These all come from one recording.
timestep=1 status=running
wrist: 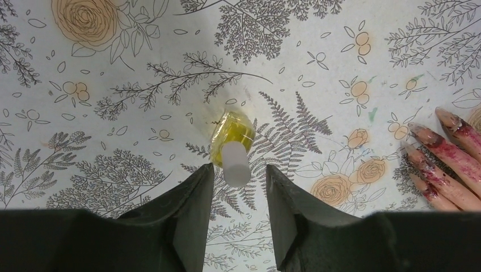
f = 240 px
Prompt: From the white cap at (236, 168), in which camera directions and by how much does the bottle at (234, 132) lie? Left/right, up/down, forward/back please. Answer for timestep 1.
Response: 0.1 inches left, 0.8 inches up, 1.2 inches forward

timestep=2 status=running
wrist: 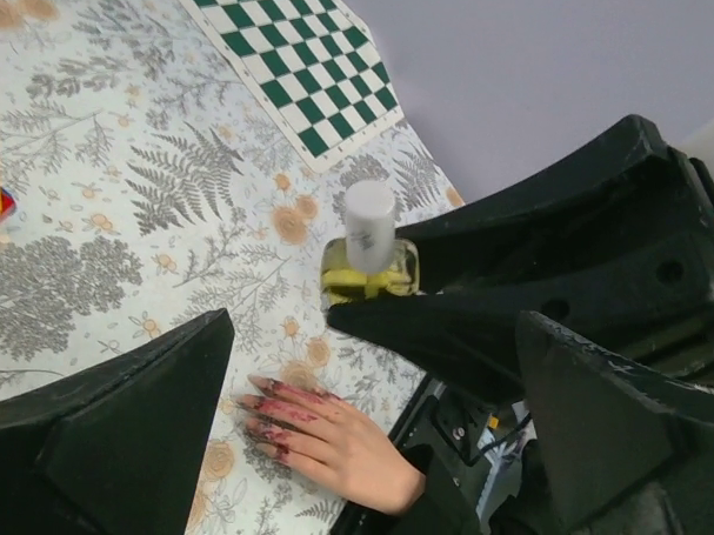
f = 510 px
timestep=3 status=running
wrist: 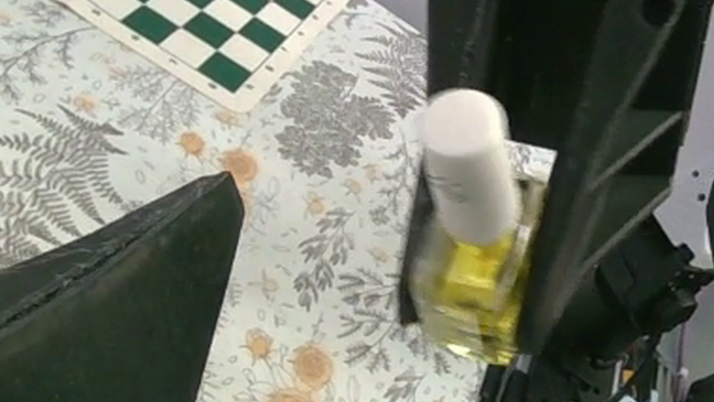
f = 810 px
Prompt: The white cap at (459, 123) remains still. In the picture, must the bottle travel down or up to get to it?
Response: up

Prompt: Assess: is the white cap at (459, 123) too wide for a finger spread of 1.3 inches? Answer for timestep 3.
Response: no

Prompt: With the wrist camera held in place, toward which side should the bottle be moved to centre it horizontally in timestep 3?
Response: left

